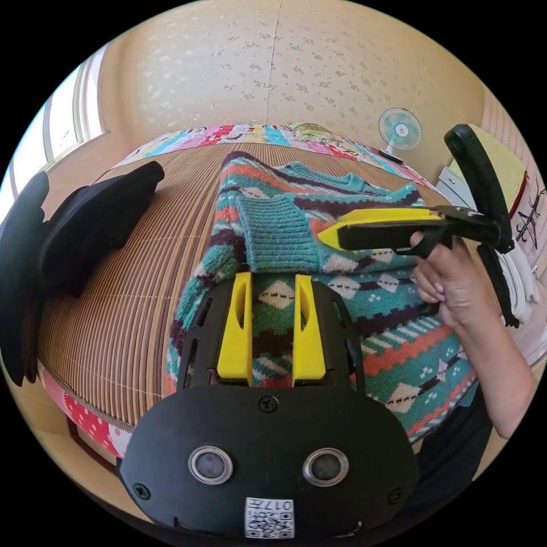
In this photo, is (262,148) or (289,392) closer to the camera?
(289,392)

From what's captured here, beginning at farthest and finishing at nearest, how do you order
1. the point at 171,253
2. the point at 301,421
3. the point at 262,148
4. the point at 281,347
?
1. the point at 262,148
2. the point at 171,253
3. the point at 281,347
4. the point at 301,421

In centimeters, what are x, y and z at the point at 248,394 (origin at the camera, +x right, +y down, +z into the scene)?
(-1.0, 4.2, 5.0)

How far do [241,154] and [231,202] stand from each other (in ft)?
0.578

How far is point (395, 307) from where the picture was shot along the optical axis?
0.206 metres

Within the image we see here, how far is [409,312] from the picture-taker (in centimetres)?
20.3

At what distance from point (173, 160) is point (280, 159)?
483 mm

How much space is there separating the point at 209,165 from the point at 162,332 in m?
0.567

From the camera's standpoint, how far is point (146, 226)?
0.885ft

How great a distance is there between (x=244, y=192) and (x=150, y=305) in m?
0.238

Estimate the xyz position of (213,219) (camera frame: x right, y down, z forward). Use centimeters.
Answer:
(-12.3, -11.8, 28.9)

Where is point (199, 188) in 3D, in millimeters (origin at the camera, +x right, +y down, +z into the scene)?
(-203, -238, 357)

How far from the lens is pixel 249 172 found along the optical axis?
0.287 metres

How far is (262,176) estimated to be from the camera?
0.297 metres

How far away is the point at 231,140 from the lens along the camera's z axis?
0.721 metres

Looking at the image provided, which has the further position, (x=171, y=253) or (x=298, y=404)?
(x=171, y=253)

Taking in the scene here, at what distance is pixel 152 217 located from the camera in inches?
11.22

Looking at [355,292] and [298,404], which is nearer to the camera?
[298,404]

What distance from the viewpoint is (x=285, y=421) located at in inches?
1.66

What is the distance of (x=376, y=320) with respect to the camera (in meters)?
0.192

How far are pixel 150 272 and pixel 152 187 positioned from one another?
0.282 meters

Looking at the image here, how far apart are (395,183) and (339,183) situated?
53.4 cm

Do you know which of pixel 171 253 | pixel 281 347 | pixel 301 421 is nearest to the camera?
pixel 301 421
